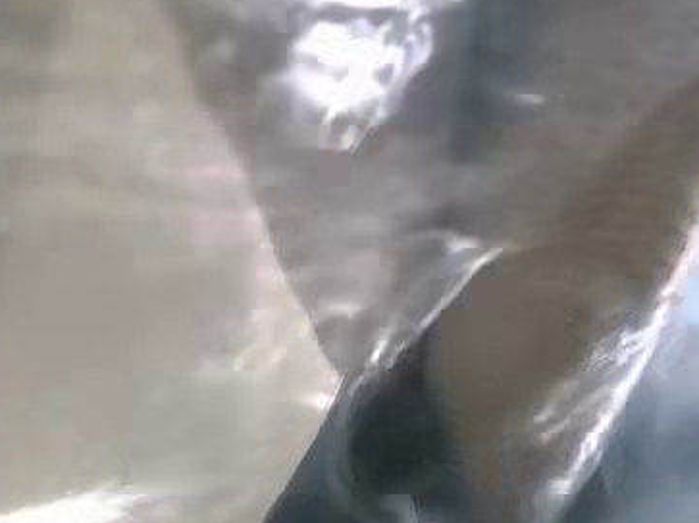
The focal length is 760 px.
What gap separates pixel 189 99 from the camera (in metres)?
0.137

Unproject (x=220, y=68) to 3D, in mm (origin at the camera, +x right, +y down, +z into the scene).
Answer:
(-22, -33, 136)

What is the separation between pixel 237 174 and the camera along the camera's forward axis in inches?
5.62

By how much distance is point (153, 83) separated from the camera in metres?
0.133

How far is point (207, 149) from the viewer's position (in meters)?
0.140

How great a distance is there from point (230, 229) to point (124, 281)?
2.2 cm

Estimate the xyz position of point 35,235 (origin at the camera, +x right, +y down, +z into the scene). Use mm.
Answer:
(-50, -4, 125)

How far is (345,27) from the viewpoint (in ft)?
0.442

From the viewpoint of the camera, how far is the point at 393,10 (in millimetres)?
133

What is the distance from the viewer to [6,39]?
118 millimetres

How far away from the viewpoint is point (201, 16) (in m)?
0.133

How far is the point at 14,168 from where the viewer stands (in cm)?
12.1

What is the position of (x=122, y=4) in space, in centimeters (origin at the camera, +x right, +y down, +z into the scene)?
(-3.6, -4.0, 12.6)
